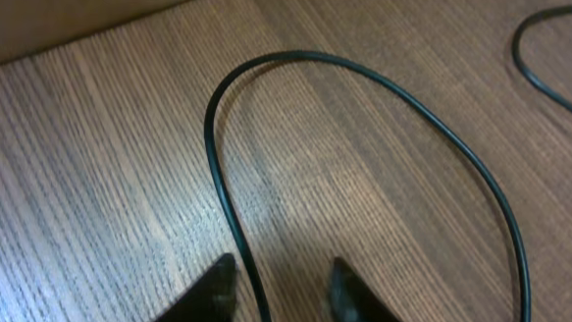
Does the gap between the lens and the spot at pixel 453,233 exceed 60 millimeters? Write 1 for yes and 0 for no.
1
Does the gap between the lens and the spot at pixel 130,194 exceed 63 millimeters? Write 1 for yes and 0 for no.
1
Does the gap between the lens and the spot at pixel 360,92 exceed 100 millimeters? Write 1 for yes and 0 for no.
1
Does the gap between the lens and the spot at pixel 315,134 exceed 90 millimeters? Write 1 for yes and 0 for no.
1
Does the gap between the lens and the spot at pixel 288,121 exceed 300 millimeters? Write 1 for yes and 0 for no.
0
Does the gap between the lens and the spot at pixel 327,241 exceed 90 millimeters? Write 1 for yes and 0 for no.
1
